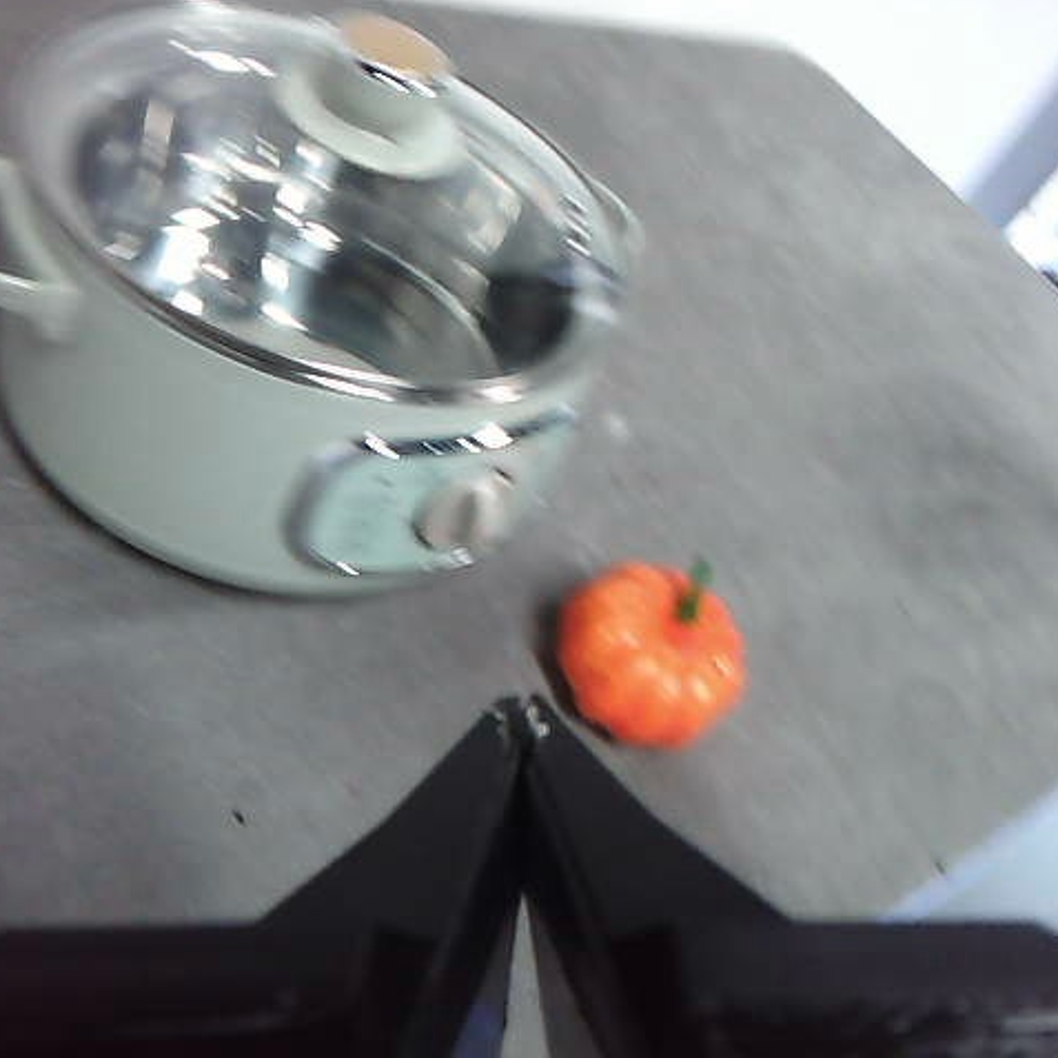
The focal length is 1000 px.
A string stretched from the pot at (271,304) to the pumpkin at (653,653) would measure 27 cm.
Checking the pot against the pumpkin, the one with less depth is the pumpkin.
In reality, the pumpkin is 9 cm wide.
